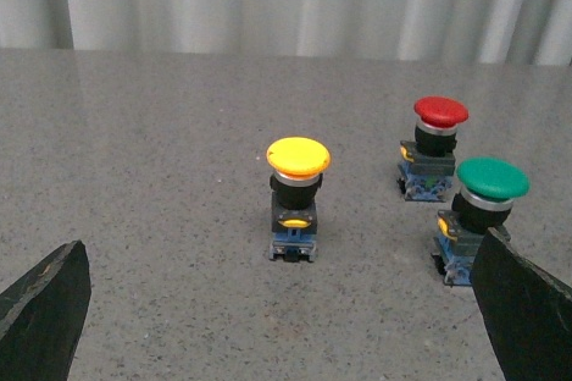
If the robot pushed the green-capped button at (490, 178) sideways toward the yellow button at (293, 155), would it push to the left or right, as seen by the camera?
(A) left (B) right
(A) left
For a vector drawn from the yellow button at (293, 155) to the green-capped button at (490, 178) in image coordinates, does its horizontal component point right or left?
(A) right (B) left
(A) right
Were the photo reflected across its vertical midline, where would the red-capped button at (444, 112) end up, left or right?
(A) right (B) left
(B) left
Turning the picture 90 degrees clockwise into portrait, which half would hold the red-capped button at (444, 112), the bottom or top?
(A) bottom (B) top
(A) bottom
